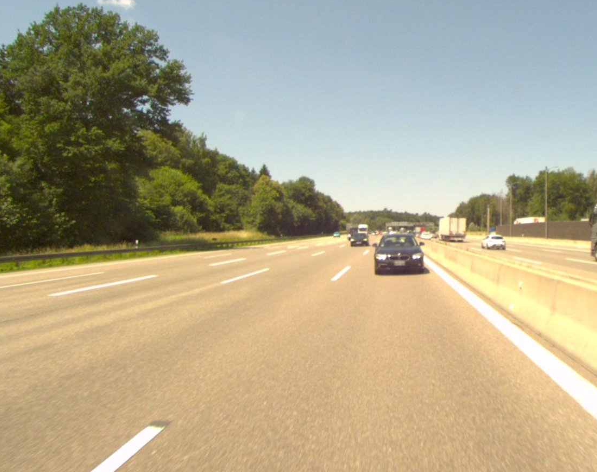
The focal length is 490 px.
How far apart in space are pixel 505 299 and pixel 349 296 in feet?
14.8

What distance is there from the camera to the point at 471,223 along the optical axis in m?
69.7

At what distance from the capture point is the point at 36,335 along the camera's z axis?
31.6 ft

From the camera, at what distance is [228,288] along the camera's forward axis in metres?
15.7

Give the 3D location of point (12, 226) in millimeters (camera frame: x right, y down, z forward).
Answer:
(-21681, -724, 43642)

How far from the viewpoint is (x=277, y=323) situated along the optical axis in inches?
371

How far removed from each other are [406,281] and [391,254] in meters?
3.98

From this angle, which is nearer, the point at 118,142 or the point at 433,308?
the point at 433,308

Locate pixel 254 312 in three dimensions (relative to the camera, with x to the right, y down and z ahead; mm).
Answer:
(-781, 1604, 10648)

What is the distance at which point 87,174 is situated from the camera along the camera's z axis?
52695mm

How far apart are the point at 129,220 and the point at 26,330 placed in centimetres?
5563

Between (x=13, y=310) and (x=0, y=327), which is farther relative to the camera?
(x=13, y=310)

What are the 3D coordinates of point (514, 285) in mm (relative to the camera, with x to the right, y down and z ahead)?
(4001, 898, 8418)

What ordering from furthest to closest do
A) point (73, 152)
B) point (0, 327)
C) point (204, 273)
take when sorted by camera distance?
point (73, 152) > point (204, 273) > point (0, 327)

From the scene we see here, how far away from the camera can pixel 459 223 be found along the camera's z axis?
230 feet

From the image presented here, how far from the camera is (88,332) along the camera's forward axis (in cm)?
956

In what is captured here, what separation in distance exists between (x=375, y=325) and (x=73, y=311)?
7.44 metres

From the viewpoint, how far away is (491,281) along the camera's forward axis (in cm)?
1046

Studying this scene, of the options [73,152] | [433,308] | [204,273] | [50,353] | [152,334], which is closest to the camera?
[50,353]

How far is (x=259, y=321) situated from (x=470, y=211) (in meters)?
66.0

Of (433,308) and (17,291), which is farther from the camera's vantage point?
(17,291)

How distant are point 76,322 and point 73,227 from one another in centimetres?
4764

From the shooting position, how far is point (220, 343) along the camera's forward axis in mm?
7962
